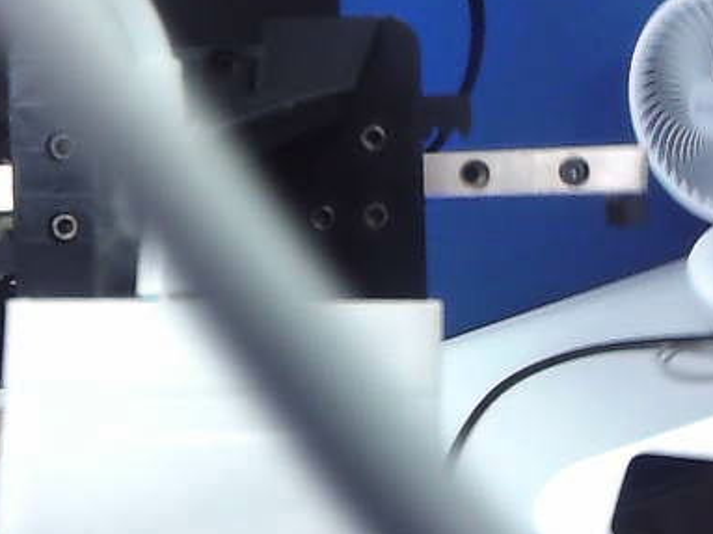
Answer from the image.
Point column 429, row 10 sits 76 cm from the camera.
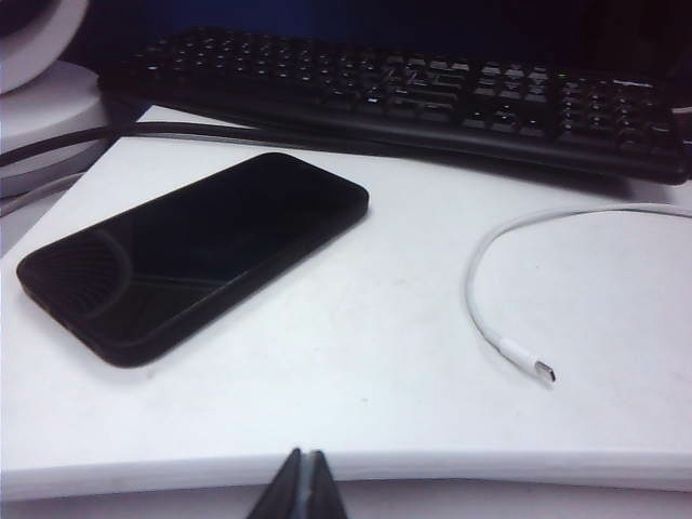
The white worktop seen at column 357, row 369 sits 20 cm from the camera.
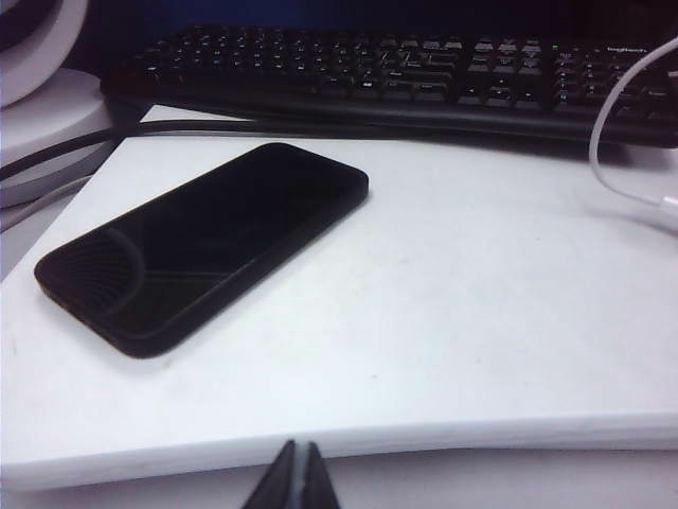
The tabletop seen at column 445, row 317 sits 21 cm from the camera.
